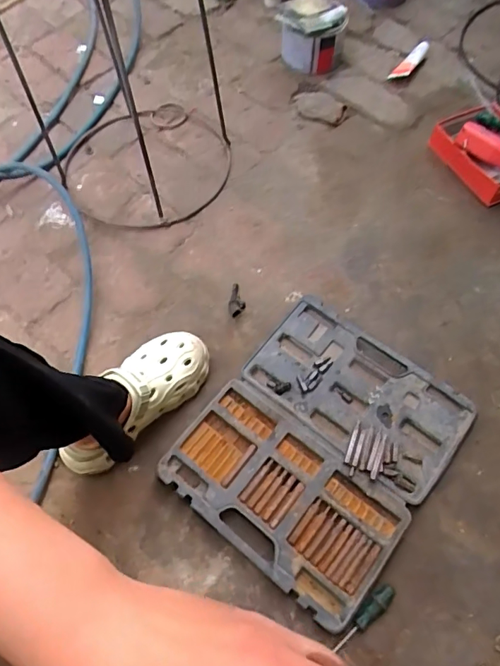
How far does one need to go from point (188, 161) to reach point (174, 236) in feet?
0.70

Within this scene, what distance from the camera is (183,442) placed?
0.72 meters

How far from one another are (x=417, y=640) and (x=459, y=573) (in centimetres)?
10.6

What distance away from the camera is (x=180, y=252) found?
903 millimetres

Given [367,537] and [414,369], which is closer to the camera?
[367,537]

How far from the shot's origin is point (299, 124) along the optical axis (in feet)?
3.45

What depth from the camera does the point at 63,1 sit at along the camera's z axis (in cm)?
137.1

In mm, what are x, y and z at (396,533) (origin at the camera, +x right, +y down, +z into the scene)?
(204, 279, 649)

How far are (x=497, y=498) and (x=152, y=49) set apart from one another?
129.3 cm

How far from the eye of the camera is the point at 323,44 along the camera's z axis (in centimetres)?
105.9

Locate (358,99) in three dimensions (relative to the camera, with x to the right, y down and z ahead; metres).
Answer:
(0.249, -0.536, 1.071)

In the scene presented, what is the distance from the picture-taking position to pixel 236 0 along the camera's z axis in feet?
4.16

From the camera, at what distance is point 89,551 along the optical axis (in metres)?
0.22

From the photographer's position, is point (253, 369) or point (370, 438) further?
point (253, 369)

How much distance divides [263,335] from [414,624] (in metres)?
0.47

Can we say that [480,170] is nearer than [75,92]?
Yes

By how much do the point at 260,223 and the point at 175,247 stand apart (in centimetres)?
17.4

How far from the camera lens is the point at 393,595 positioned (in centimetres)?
62.9

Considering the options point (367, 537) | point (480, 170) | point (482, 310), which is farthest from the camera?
point (480, 170)

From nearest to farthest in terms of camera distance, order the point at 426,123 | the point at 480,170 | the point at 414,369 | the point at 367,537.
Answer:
1. the point at 367,537
2. the point at 414,369
3. the point at 480,170
4. the point at 426,123

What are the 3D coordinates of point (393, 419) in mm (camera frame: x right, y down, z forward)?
(222, 134, 723)

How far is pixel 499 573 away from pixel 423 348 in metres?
0.34

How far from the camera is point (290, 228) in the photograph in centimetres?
91.9
